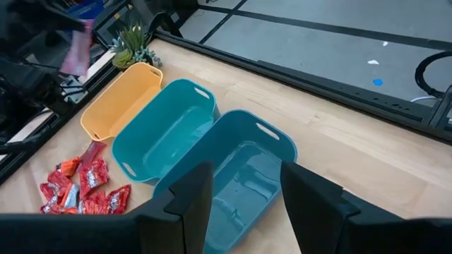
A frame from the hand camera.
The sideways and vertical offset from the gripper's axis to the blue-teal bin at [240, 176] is 1 cm right and 16 cm down.
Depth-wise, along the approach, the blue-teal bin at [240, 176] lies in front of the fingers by 24 cm.
